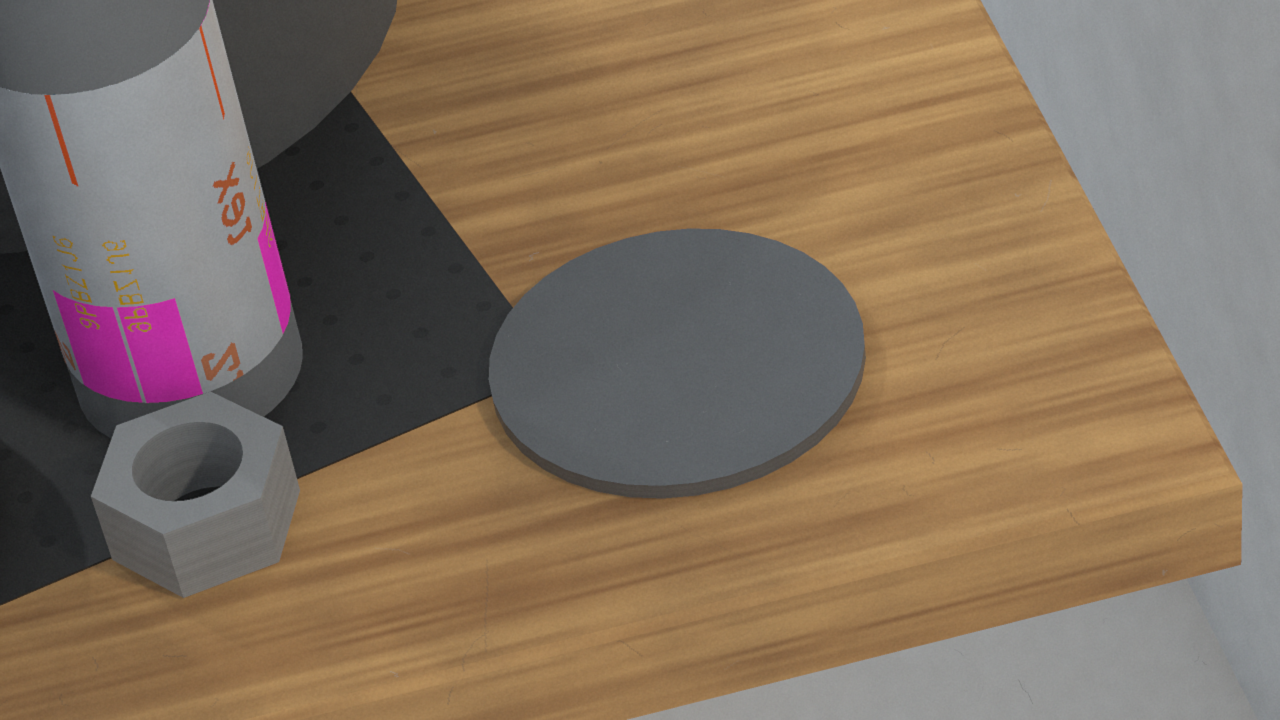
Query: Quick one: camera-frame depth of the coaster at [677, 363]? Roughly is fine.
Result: Maybe 71 cm.
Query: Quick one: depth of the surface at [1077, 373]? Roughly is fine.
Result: Maybe 70 cm.
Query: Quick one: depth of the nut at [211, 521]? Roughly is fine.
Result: Maybe 67 cm.
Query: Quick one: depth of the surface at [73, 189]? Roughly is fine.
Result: Maybe 66 cm.
